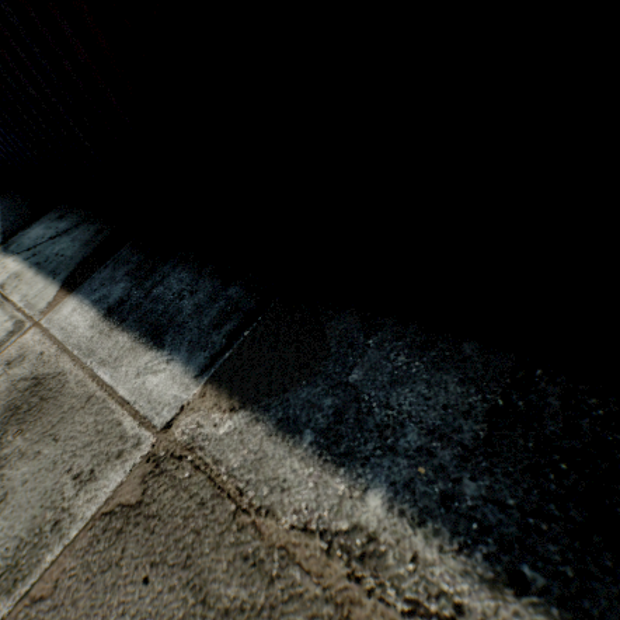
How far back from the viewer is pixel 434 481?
66.4 inches

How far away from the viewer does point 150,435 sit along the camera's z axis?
2253 millimetres

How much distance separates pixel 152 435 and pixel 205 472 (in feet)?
1.38

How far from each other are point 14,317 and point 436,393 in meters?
3.42

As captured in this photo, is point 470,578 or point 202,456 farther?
point 202,456

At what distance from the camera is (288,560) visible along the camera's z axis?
1.66 meters

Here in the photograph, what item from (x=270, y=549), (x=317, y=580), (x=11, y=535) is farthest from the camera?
(x=11, y=535)

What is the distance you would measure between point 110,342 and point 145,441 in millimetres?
927

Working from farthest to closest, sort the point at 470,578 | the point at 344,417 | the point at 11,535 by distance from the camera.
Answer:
the point at 11,535 > the point at 344,417 > the point at 470,578

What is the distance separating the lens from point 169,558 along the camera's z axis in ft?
5.90

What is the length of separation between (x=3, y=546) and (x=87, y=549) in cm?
53

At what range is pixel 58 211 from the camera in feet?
16.0

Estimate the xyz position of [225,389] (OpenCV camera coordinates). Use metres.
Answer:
(-0.45, 0.41, 2.30)

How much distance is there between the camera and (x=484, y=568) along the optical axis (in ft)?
4.83

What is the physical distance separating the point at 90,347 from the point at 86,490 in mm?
1073

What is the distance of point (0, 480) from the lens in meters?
2.38

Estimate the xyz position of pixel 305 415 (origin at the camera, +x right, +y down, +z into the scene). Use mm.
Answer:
(-31, 476, 2041)

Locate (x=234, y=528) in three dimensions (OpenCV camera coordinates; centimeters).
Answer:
(-31, 87, 180)

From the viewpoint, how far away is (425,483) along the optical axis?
1.69m

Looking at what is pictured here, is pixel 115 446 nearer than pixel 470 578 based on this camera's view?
No

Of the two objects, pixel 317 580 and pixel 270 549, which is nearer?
pixel 317 580

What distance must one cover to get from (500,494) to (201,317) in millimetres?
1842

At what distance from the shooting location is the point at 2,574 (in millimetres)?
1990
